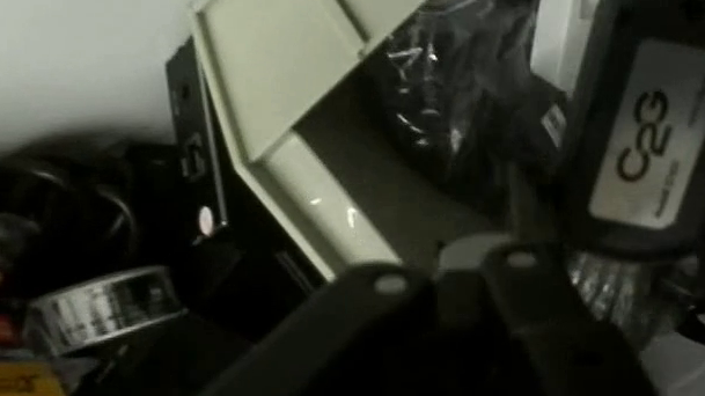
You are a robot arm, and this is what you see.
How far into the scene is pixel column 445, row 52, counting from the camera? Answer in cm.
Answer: 29.0 cm
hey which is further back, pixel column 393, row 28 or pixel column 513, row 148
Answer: pixel column 513, row 148
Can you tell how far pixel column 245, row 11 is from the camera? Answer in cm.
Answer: 26.3 cm
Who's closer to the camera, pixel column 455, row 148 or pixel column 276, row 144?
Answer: pixel column 276, row 144
